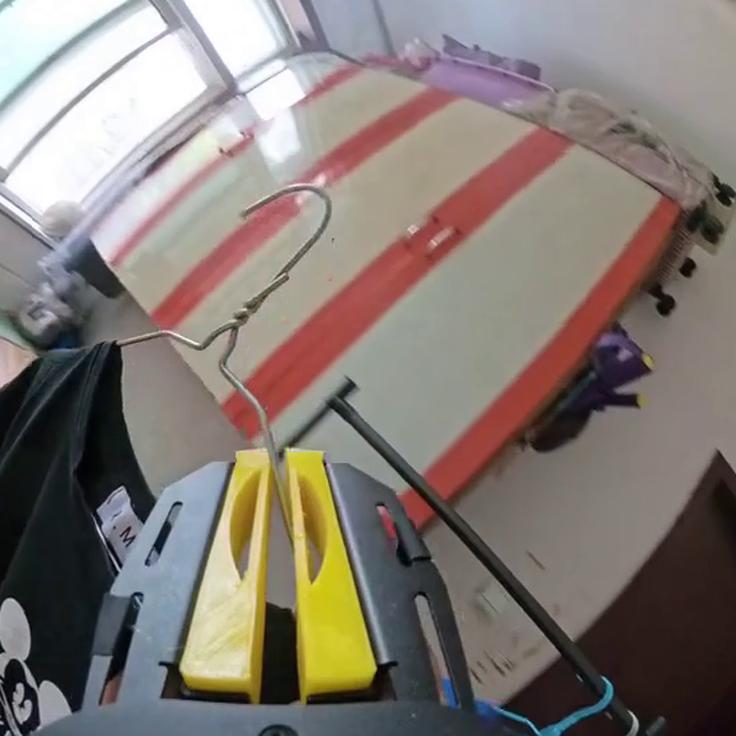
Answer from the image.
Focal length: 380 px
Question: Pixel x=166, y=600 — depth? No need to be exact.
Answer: 2 inches.

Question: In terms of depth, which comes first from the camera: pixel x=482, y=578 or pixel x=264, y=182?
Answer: Pixel x=482, y=578.

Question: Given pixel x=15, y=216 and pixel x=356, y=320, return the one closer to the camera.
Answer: Pixel x=356, y=320.

